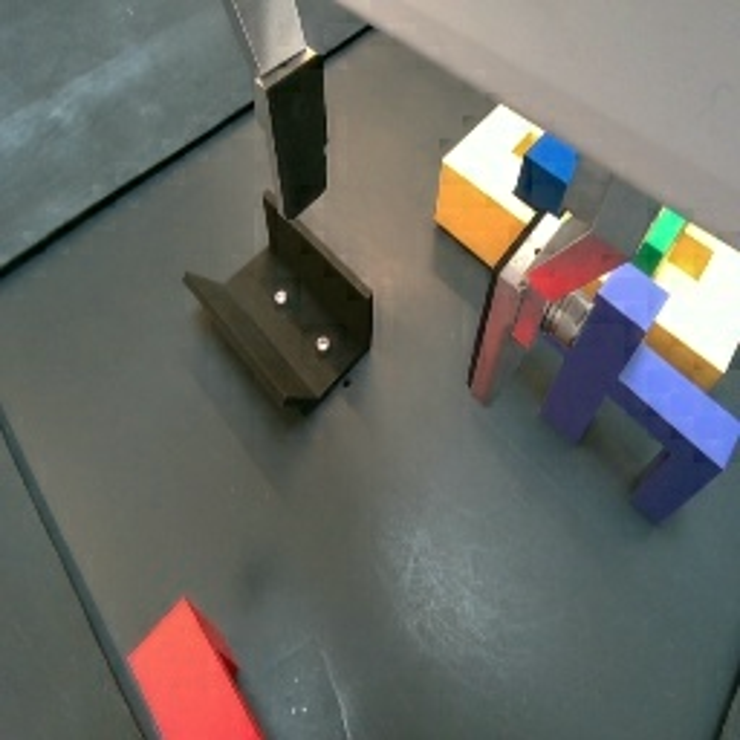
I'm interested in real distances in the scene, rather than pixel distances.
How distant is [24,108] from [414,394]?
0.387 meters

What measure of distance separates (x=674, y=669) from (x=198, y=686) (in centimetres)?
26.5

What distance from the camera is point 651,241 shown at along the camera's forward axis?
0.296 metres

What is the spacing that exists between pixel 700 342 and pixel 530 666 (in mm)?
193

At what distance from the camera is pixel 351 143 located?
0.469m

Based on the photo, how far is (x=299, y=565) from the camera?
28.7cm

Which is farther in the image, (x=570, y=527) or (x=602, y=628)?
(x=570, y=527)

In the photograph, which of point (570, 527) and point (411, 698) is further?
point (570, 527)

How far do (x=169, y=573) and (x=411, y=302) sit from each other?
23.6 centimetres

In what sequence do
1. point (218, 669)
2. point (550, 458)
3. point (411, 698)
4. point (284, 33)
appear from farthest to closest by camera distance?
point (550, 458) > point (411, 698) > point (218, 669) > point (284, 33)

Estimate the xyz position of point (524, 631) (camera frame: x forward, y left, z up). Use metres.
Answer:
(0.271, -0.098, -0.119)

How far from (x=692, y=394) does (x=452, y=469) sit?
0.482ft

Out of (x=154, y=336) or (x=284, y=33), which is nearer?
(x=284, y=33)

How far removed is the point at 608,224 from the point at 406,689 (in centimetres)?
23.4

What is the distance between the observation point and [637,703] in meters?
0.254

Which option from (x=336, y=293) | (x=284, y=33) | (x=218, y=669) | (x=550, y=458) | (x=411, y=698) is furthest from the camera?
(x=336, y=293)

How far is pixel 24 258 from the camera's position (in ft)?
1.311

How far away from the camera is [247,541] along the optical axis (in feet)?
0.963

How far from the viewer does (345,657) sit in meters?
0.265

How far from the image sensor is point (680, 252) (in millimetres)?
346

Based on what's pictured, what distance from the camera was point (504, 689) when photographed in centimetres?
25.7

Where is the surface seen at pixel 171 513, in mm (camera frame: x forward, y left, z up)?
(301, 127, -72)

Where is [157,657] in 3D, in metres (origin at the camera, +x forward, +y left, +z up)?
(0.203, 0.093, -0.098)
